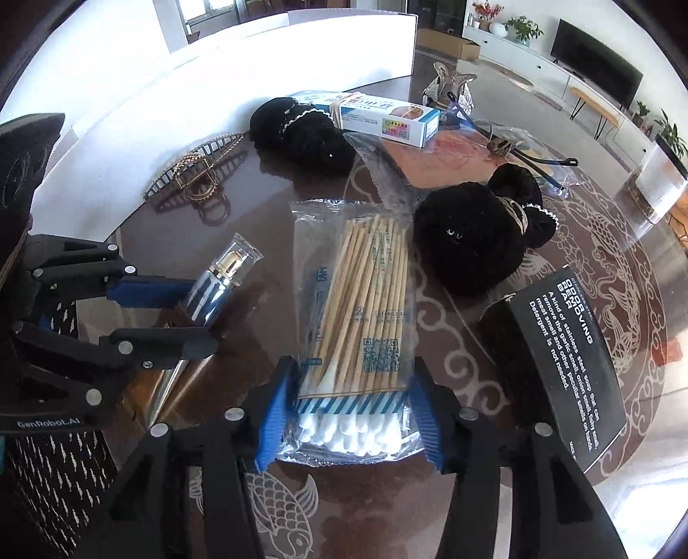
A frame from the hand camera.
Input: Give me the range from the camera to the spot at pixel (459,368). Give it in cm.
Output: Maybe 12.1 centimetres.
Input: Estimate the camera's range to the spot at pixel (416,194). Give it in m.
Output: It's 0.161 metres away.
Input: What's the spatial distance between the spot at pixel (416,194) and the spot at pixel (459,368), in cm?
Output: Approximately 11.1 centimetres.
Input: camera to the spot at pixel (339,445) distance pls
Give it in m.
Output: About 0.093 metres from the camera.
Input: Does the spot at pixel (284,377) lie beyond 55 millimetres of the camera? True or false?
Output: True.
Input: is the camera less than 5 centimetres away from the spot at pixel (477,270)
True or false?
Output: False.
